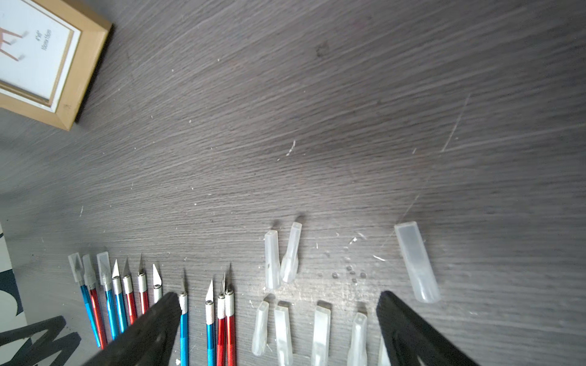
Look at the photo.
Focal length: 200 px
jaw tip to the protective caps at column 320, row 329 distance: 8 centimeters.
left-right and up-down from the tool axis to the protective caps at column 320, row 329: Right by 3 centimeters, then down by 7 centimeters.
